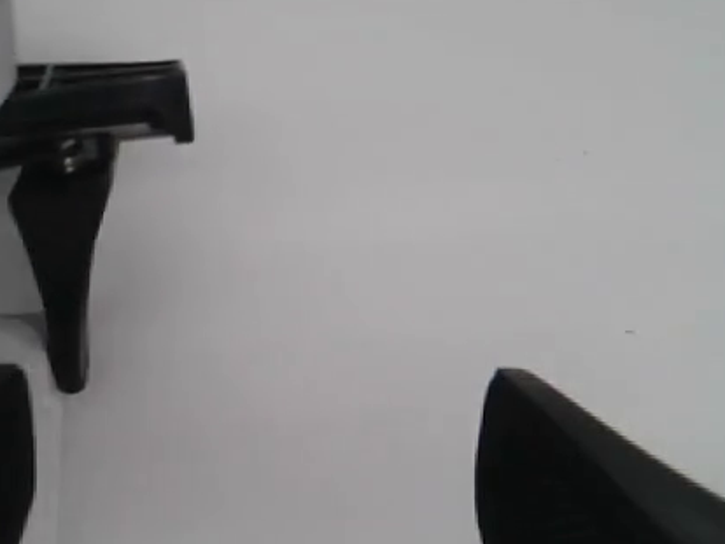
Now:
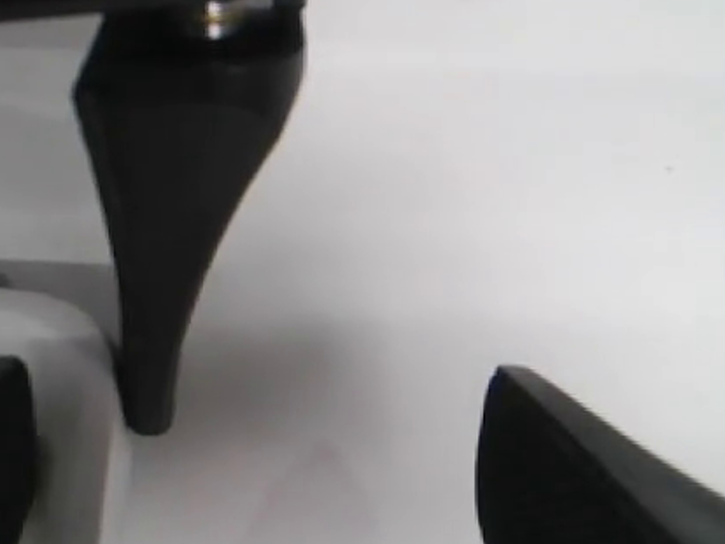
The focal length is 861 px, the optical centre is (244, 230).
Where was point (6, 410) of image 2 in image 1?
on the gripper
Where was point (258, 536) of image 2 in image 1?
[135, 481]
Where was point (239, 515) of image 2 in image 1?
[123, 471]
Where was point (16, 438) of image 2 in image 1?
on the gripper
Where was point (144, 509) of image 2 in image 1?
[71, 474]
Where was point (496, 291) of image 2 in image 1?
[258, 336]
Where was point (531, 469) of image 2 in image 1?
on the gripper
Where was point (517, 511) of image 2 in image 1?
on the gripper
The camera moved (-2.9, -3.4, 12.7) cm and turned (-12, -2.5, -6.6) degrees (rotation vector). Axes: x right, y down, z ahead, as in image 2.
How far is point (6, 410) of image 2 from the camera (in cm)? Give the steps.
Same point in image 1: it moves with the camera, so can't triangulate
Depth by eye: about 10.9 cm
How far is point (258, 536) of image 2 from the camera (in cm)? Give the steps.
Same point in image 1: (135, 481)
Lens distortion: small
Without the rotation = (135, 481) rotated by (12, 2.5, 6.6) degrees = (159, 282)
Disparity in y = 282 - 536 = -254 px
Pixels from centre = 282 - 230 = 52 px
Depth = (focal length * move down - pixels from centre * move ahead) / disparity = (861 * (-3.4) - 52 * 12.7) / (-254) = (-2927.4 - 660.4) / (-254) = -3587.8 / (-254) = 14.1 cm
